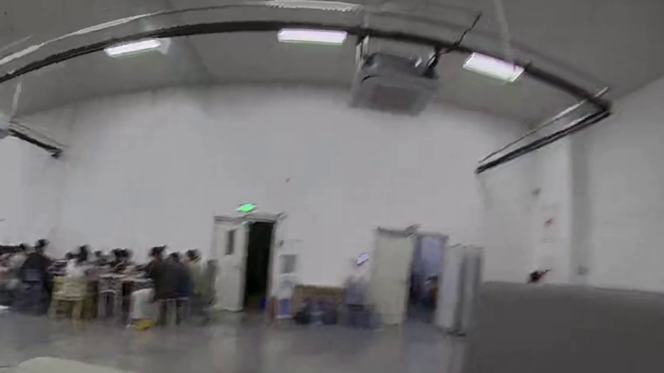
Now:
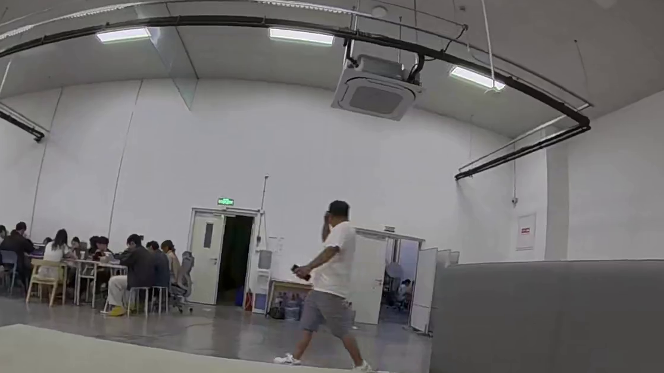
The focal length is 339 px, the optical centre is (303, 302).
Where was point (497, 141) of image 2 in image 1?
[517, 131]
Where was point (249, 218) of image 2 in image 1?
[269, 223]
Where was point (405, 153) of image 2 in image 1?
[425, 148]
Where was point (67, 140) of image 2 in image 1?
[84, 154]
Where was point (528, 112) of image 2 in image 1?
[547, 98]
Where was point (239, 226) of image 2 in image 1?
[260, 231]
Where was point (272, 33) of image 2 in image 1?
[283, 35]
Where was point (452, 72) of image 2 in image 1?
[468, 63]
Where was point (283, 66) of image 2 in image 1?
[297, 66]
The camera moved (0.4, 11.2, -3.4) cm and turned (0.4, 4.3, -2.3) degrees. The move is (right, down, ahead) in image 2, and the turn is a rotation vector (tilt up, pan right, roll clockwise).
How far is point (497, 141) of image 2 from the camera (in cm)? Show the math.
In image 1: (517, 131)
Lens distortion: too large to triangulate
Estimated depth: about 753.1 cm
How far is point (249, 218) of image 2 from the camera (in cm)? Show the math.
In image 1: (269, 223)
Lens distortion: small
With the camera's turn undone = (269, 223) rotated by (-0.4, -4.3, 2.3) degrees = (246, 223)
Shift in y = 223 - 218 = 5 px, too small to triangulate
Estimated depth: about 738.8 cm
